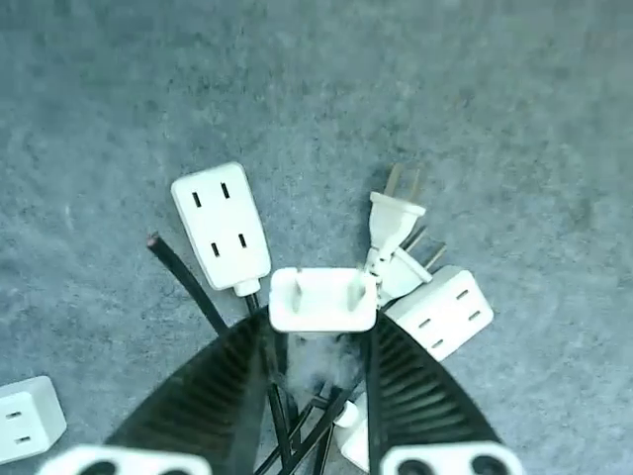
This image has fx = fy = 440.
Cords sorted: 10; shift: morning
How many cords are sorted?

10 cords are sorted.

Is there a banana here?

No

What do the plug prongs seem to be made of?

Metal

What's the depth of point (x=495, y=427) in this frame, in metres? Roughly is fine.

0.24 metres

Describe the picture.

A gripper with dark fingers is over a mottled grey surface with white outlet blocks, plugs and black cords.

